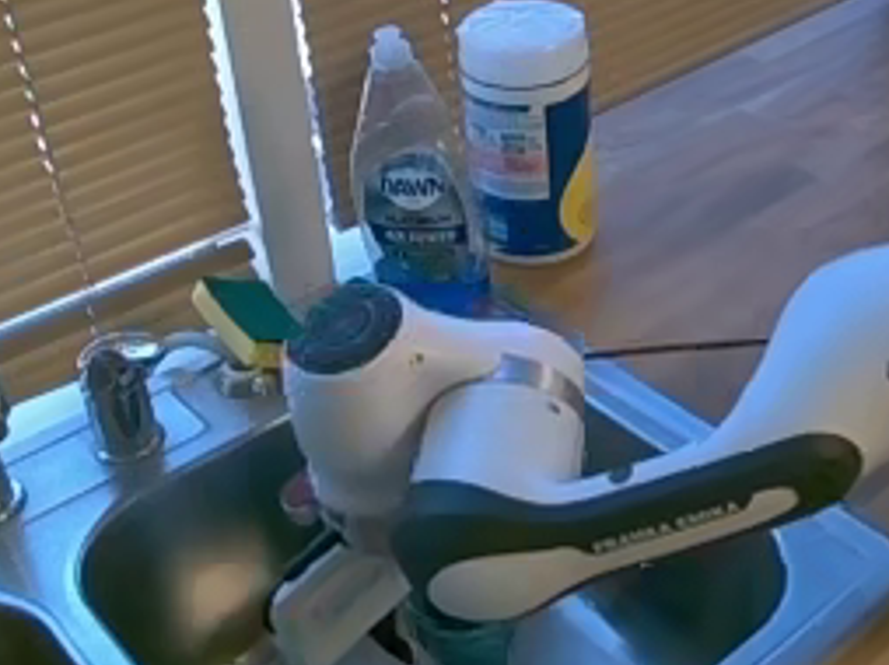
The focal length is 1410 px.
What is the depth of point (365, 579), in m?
0.922
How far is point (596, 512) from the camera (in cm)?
73.7
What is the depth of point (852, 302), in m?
0.749
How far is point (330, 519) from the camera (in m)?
0.879
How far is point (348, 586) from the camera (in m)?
0.914
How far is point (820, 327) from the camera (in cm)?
74.9
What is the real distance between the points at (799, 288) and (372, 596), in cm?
38.0
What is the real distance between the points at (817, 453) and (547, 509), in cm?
14.5
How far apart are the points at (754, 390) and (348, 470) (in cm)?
25.6
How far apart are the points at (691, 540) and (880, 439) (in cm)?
11.4
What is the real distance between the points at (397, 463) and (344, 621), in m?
0.153
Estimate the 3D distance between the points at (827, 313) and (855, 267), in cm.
3.2
